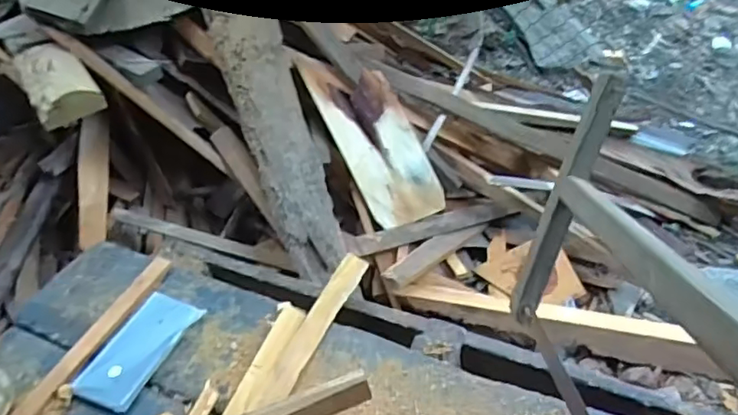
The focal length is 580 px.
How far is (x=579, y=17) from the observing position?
2480mm

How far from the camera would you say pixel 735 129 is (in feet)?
6.646

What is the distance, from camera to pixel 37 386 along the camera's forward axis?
767mm

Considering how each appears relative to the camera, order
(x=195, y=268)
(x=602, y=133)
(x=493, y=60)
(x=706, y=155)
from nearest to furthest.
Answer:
(x=602, y=133) → (x=195, y=268) → (x=706, y=155) → (x=493, y=60)

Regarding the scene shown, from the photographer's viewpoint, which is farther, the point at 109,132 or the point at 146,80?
the point at 109,132

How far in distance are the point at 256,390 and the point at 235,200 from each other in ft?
3.189

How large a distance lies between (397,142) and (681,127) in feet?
3.779

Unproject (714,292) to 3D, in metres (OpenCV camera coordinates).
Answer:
(0.215, 0.053, 0.361)

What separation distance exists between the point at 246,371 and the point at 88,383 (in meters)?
0.207

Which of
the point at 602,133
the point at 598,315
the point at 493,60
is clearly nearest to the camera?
the point at 602,133

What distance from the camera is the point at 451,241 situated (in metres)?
1.540

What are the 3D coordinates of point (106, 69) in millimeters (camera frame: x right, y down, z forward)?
(-631, -332, 1396)

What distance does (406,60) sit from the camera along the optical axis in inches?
79.01

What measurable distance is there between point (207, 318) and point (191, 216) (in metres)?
0.890

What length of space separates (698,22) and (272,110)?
1992 millimetres

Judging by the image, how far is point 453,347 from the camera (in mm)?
820

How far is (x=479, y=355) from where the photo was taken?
81.6 cm

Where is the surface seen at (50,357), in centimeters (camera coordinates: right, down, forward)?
(-44.7, 21.2, 81.6)

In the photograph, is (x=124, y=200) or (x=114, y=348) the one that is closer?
(x=114, y=348)

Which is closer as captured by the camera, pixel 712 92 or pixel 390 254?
pixel 390 254

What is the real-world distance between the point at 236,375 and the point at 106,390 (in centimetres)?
16.5

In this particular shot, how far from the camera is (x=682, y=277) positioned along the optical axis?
1.257ft

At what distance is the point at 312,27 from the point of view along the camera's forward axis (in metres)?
1.467
